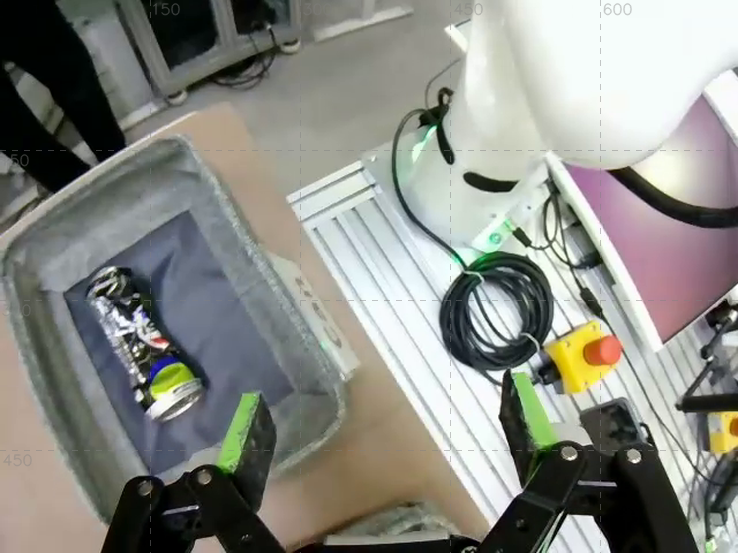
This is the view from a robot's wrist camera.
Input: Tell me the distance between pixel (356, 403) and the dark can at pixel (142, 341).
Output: Straight-line distance, pixel (356, 403) to the dark can at pixel (142, 341): 19.1 cm.
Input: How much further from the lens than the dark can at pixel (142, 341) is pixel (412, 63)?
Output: The range offset of pixel (412, 63) beyond the dark can at pixel (142, 341) is 129.6 cm.
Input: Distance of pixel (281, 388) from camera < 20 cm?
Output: No
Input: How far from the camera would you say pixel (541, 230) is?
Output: The picture puts pixel (541, 230) at a depth of 57.0 cm.
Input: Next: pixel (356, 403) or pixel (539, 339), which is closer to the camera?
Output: Of pixel (356, 403) and pixel (539, 339), nearest the camera position is pixel (356, 403).
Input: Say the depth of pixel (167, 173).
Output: The distance from the camera to pixel (167, 173) is 35.6 cm.
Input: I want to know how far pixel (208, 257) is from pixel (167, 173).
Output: Between pixel (208, 257) and pixel (167, 173), the distance is 9.1 cm.
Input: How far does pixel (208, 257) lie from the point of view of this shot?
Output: From where the picture was taken, pixel (208, 257) is about 37.0 cm away.
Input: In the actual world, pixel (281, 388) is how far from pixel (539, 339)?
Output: The actual distance between pixel (281, 388) and pixel (539, 339) is close to 34.7 cm.
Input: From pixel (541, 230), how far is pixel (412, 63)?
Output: Measured point to point, pixel (541, 230) and pixel (412, 63) are 133.6 cm apart.
